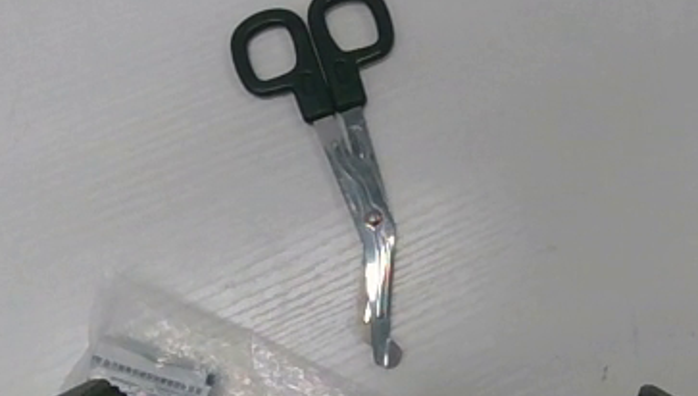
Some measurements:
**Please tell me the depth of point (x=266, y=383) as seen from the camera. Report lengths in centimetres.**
Looks like 31.0 cm.

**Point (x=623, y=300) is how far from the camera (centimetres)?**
That's 30.8 cm.

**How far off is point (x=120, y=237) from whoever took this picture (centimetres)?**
Around 32.5 cm.

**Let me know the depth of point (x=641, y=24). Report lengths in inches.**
The camera is 12.9 in from point (x=641, y=24).

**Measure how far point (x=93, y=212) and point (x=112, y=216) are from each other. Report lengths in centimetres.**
It comes to 0.8 cm.

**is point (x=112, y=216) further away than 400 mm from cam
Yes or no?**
no

